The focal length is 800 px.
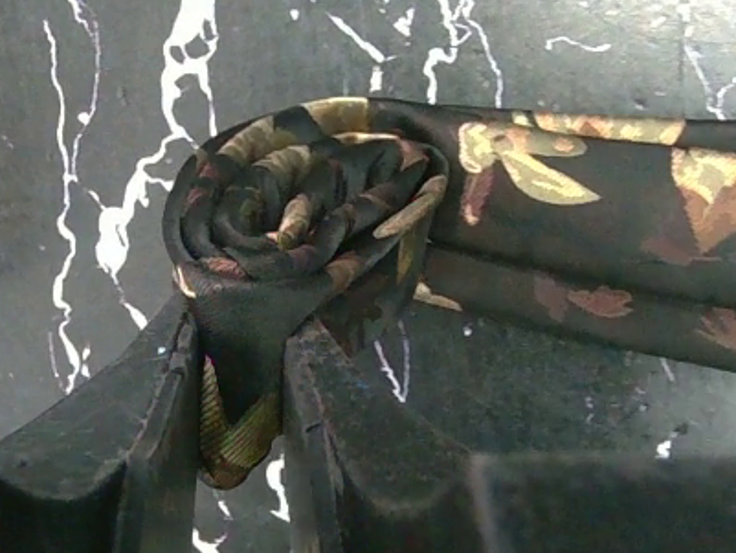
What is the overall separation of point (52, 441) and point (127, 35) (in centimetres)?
16.9

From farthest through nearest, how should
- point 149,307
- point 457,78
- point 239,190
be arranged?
1. point 149,307
2. point 457,78
3. point 239,190

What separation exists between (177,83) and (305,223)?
0.322ft

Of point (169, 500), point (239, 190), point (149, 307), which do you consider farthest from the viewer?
point (149, 307)

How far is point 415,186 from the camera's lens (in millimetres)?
176

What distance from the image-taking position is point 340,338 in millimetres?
139

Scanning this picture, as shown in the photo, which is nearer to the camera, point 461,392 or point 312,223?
point 312,223

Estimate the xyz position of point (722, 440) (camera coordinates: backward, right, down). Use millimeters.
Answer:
(-196, 79, 37)

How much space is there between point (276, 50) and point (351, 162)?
0.06 meters

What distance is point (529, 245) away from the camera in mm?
188

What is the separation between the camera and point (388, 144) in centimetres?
17.5

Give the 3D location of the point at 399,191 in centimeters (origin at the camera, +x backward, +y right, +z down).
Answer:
(-16.6, 0.6, -1.8)

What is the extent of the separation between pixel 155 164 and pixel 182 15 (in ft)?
0.14

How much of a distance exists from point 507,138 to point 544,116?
1.0 cm

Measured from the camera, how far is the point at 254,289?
12.2 centimetres

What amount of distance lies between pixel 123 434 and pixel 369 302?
0.242 ft

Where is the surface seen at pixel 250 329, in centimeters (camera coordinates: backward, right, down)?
(-12.3, -1.9, 0.8)

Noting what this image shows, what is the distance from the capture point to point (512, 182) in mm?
185

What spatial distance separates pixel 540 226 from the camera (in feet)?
0.61

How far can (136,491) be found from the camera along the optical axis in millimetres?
63

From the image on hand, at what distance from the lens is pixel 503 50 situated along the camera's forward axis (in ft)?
0.62

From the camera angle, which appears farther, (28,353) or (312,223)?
(28,353)
